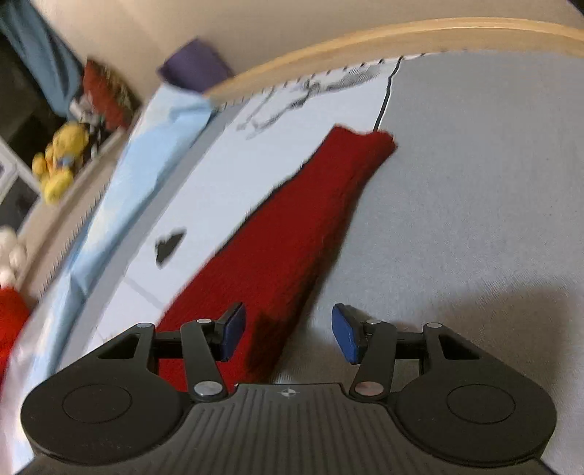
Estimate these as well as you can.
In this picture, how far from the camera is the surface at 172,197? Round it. 42 cm.
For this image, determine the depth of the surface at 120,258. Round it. 41 cm.
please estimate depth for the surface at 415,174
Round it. 20 cm.
